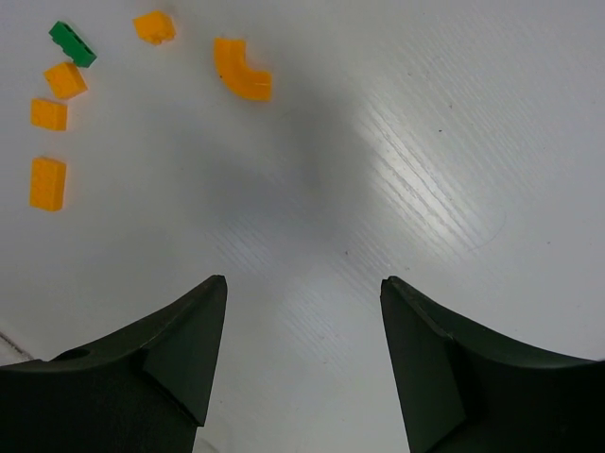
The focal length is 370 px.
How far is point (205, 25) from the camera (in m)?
0.21
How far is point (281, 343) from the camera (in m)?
0.27
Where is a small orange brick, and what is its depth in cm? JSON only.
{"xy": [63, 77], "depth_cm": 21.6}
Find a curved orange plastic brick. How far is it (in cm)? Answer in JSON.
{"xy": [250, 84], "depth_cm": 21.2}
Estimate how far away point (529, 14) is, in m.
0.20
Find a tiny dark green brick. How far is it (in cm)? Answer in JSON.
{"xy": [63, 37], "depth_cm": 21.1}
